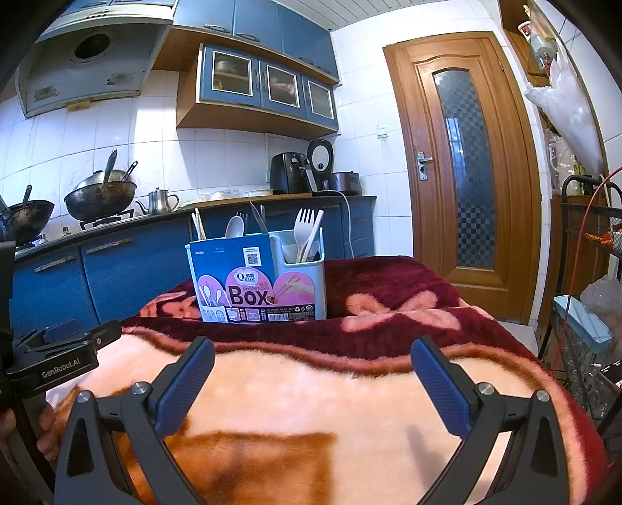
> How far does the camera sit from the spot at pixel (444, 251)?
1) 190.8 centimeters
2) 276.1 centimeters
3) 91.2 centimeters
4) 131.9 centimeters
4
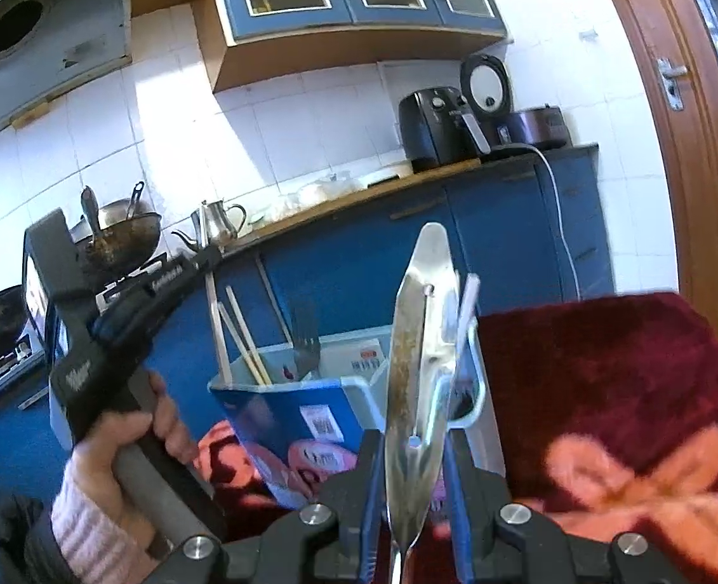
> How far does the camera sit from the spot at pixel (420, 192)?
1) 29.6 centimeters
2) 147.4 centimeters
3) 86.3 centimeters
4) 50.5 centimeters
3
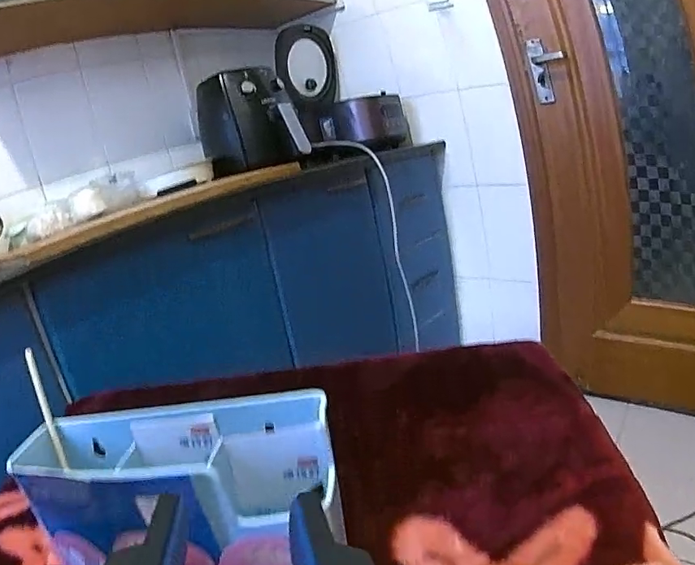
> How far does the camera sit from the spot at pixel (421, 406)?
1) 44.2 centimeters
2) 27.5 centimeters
1
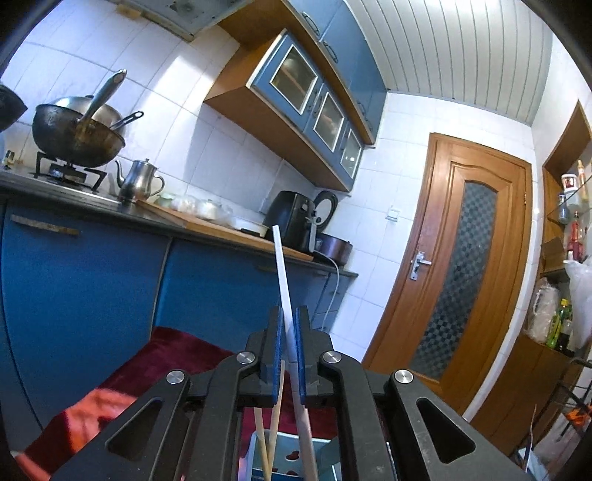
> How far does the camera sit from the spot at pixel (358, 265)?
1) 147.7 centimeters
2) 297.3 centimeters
1
